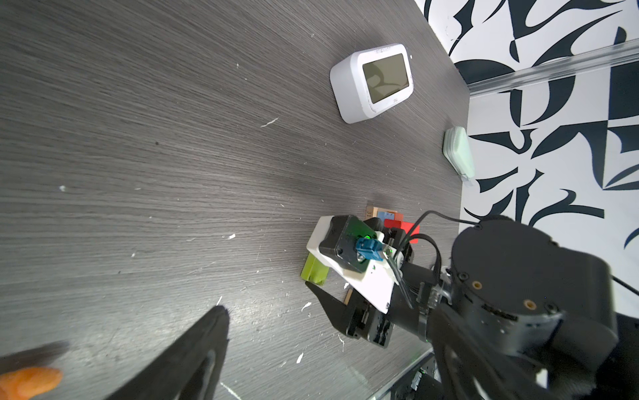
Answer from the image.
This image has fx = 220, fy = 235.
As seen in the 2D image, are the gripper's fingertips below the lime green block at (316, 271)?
yes
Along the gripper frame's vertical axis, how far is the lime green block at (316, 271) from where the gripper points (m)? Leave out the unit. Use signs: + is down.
0.12
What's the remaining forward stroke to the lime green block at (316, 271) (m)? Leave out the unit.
0.14
